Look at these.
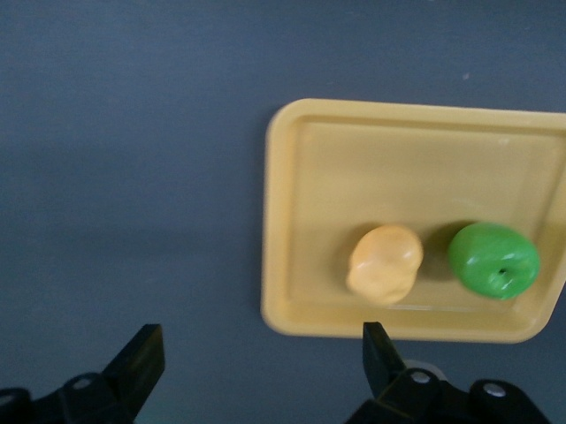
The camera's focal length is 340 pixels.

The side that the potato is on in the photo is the right.
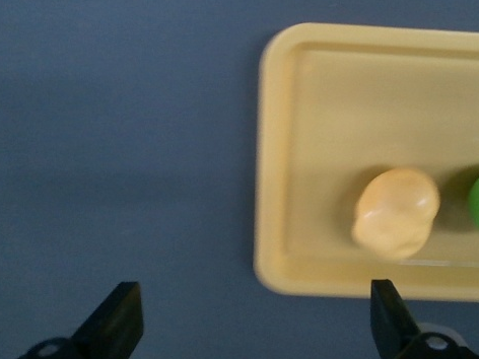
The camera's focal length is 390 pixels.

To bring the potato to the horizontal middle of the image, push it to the left.
